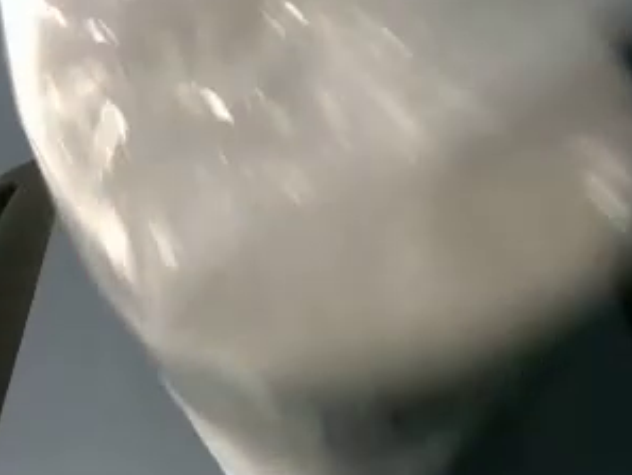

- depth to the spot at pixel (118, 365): 238 millimeters.
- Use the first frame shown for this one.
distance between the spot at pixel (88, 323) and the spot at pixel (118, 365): 21 millimeters.
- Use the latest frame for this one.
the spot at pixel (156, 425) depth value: 228 millimeters.
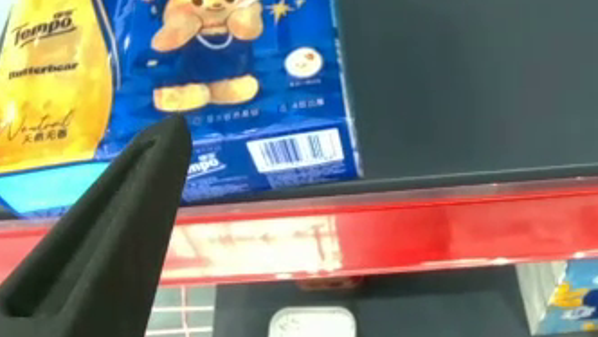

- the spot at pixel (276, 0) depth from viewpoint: 281 millimeters.
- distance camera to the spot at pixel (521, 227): 288 millimeters.
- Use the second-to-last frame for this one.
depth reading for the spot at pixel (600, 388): 224 millimeters.
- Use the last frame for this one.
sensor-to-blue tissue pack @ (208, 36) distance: 277 millimeters.
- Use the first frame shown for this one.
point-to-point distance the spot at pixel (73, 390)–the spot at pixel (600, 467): 169 millimeters.
